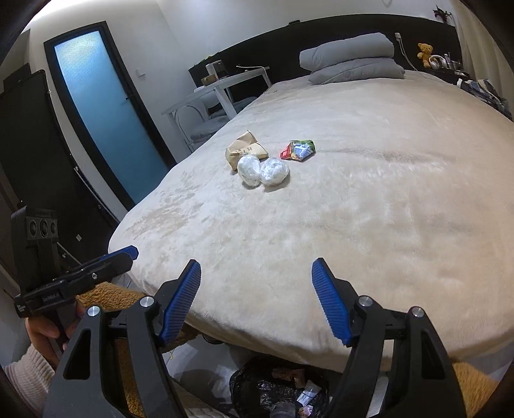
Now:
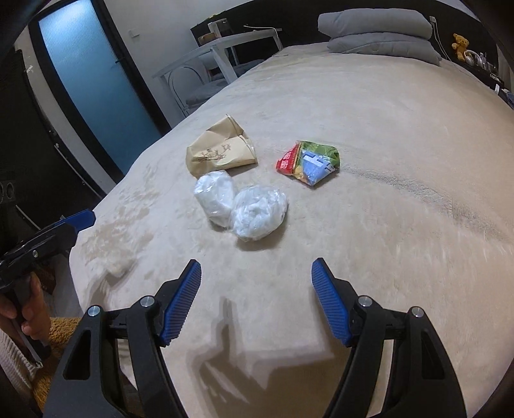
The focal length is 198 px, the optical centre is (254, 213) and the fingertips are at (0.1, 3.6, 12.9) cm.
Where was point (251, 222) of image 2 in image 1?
[273, 170]
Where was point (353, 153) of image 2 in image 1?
[323, 142]
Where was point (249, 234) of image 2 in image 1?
[272, 177]
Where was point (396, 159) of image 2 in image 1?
[348, 141]
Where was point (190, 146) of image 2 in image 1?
[228, 147]
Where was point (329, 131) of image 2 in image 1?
[308, 136]
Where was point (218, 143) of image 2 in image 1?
[244, 146]
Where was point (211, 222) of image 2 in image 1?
[246, 186]
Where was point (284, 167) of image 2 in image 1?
[285, 154]
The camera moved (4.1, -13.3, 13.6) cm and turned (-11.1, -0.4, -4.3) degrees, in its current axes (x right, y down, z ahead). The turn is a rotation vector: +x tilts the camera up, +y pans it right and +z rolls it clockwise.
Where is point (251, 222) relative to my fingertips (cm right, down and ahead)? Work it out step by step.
Same point in image 1: (273, 170)
Lens distortion: small
With the camera's turn undone = (273, 170) rotated by (11.1, 0.4, 4.3) degrees = (281, 129)
Parallax in y = 129 − 222 = -93 px
Pixels from centre = 129 − 213 = -84 px
Depth = (focal length × move down − pixels from centre × move ahead) ÷ parallax = (198 × (-13.3) − (-84) × 13.6) ÷ (-93) = (-2633.4 − (-1142.4)) ÷ (-93) = -1491 ÷ (-93) = 16.0 cm
Right of the camera = (x − centre x) × depth ÷ focal length = (251 − 254) × 16.0 ÷ 198 = -0.2 cm
Down from the camera = (y − centre y) × depth ÷ focal length = (222 − 213) × 16.0 ÷ 198 = 0.7 cm
From the fingertips = (right, down, depth) − fingertips = (-0.2, 0.7, 16.0) − (0.1, 3.6, 12.9) = (-0.3, -2.9, 3.1) cm
Between the fingers? no
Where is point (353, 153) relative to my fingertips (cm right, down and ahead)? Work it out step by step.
Same point in image 1: (323, 142)
Lens distortion: significant, but it mostly cancels in the depth
With the camera's turn undone = (323, 142) rotated by (11.1, 0.4, 4.3) degrees = (338, 101)
Parallax in y = 101 − 153 = -52 px
Pixels from centre = 101 − 213 = -112 px
Depth = (focal length × move down − pixels from centre × move ahead) ÷ parallax = (198 × (-13.3) − (-112) × 13.6) ÷ (-52) = (-2633.4 − (-1523.2)) ÷ (-52) = -1110.2 ÷ (-52) = 21.4 cm
Right of the camera ≈ 12.2 cm
Down from the camera ≈ -7.3 cm
From the fingertips = (right, down, depth) − fingertips = (12.2, -7.3, 21.4) − (0.1, 3.6, 12.9) = (12.1, -10.9, 8.5) cm
Between the fingers? no
